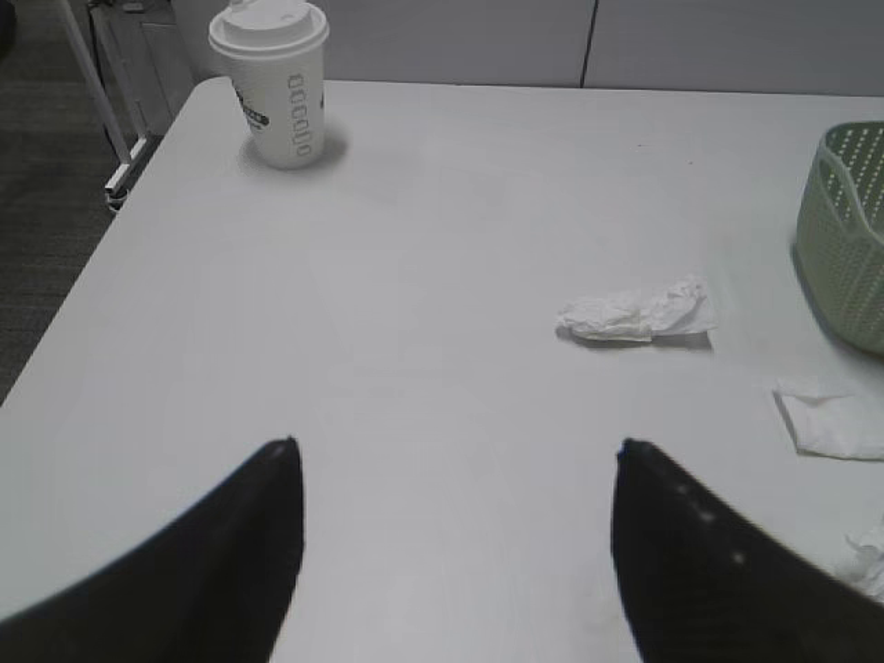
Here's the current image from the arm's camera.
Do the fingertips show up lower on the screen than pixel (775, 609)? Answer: No.
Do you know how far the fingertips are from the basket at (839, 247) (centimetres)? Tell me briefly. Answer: 40.4 cm away.
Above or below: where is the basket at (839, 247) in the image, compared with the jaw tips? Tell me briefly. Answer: In the image, the basket at (839, 247) is above the jaw tips.
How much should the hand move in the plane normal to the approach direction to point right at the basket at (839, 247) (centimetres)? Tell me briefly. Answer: Shift 24.4 cm right and 4.1 cm down.
